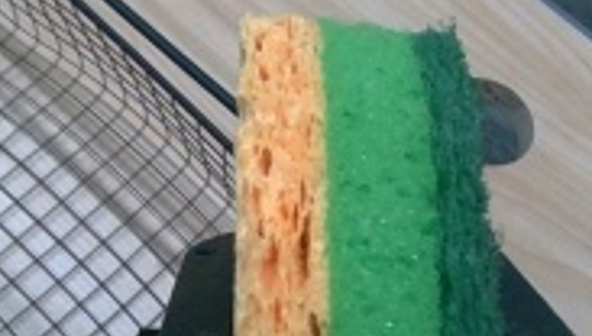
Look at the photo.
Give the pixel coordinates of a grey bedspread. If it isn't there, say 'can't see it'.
can't see it
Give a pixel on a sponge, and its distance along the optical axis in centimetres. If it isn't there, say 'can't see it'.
(370, 327), 6.8 cm
